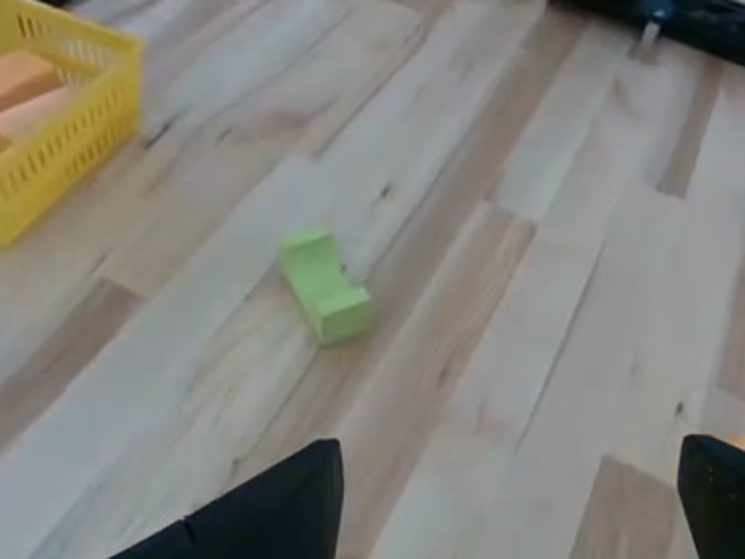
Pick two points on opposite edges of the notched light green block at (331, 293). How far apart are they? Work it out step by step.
Real size ~ 6.6 cm
Opposite edges: (298, 232), (353, 335)
Size in pixels = sqrt((353 - 298)**2 + (335 - 232)**2) = 117 px
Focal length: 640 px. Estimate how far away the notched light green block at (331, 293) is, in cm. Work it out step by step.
Depth = focal length * real size / size in pixels = 640 * 6.6 / 117 = 36.1 cm
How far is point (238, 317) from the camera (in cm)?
36.0
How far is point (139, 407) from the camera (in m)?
0.321
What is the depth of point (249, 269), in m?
0.378
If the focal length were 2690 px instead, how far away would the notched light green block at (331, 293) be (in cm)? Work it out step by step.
Depth = focal length * real size / size in pixels = 2690 * 6.6 / 117 = 151.7 cm
